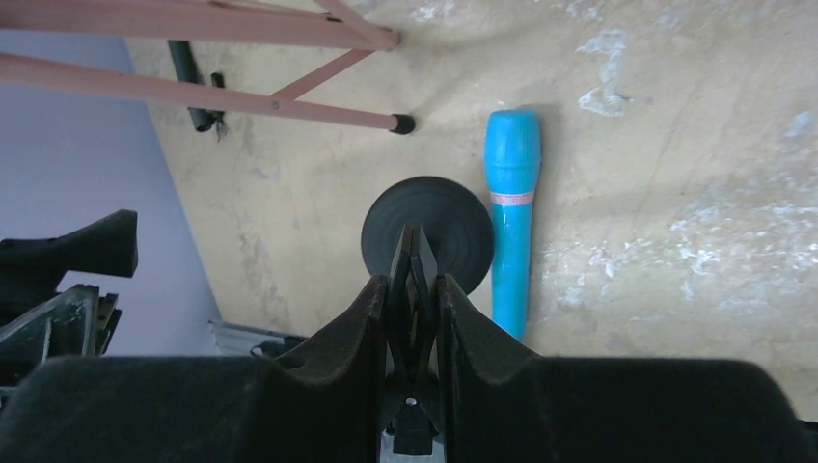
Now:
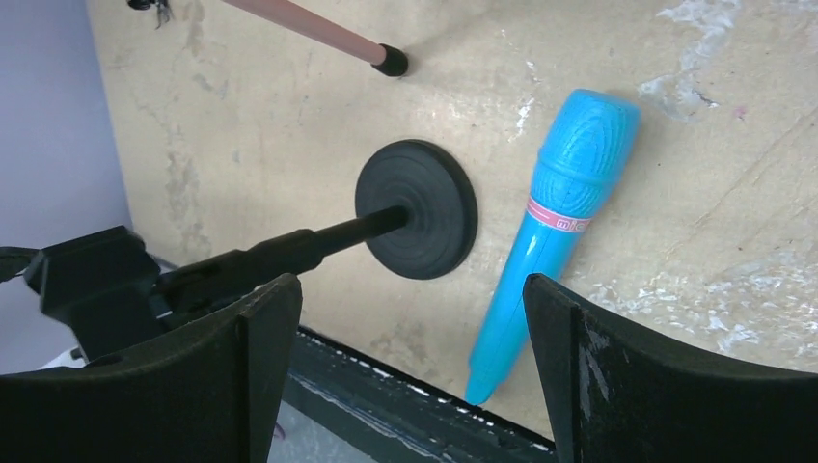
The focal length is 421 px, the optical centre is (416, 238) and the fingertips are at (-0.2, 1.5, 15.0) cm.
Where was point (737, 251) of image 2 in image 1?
[681, 196]
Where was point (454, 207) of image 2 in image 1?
[465, 218]
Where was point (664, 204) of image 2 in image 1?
[622, 176]
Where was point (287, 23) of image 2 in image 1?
[313, 117]
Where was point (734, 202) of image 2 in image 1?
[667, 161]
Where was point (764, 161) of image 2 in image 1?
[676, 129]
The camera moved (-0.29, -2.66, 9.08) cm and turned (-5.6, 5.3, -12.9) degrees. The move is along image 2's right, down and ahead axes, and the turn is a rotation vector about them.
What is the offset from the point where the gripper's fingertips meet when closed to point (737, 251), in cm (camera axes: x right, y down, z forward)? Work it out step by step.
Match in image 1: (681, 196)
Lens distortion: small
Corrected for the turn = (681, 196) rotated by (5.6, -5.3, 12.9) degrees = (638, 211)
Shift in x = 638 - 737 = -99 px
Pixels from centre = 638 - 416 = 222 px
Depth = (focal length * move right - pixels from centre * move ahead) / shift = (421 * (-0.29) - 222 * 9.08) / (-99) = (-122.09 - 2015.76) / (-99) = -2137.85 / (-99) = 21.6 cm
Right of the camera ~ 16.7 cm
Down from the camera ~ 0.7 cm
Offset = (right, down, depth) - fingertips = (16.7, 0.7, 21.6) - (-0.2, 1.5, 15.0) = (16.9, -0.8, 6.6) cm
Between the fingers? no
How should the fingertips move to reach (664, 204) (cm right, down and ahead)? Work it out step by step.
Match in image 1: (622, 176)
Lens distortion: small
Corrected for the turn = (622, 176) rotated by (5.6, -5.3, 12.9) degrees = (591, 179)
Shift in x = 591 - 664 = -73 px
Pixels from centre = 591 - 416 = 175 px
Depth = (focal length * move right - pixels from centre * move ahead) / shift = (421 * (-0.29) - 175 * 9.08) / (-73) = (-122.09 - 1589) / (-73) = -1711.09 / (-73) = 23.4 cm
Right of the camera = (x - centre x) * depth / focal length = (664 - 416) * 23.4 / 421 = 13.8 cm
Down from the camera = (y - centre y) * depth / focal length = (204 - 238) * 23.4 / 421 = -1.9 cm
Offset = (right, down, depth) - fingertips = (13.8, -1.9, 23.4) - (-0.2, 1.5, 15.0) = (14.0, -3.4, 8.4) cm
Between the fingers? no
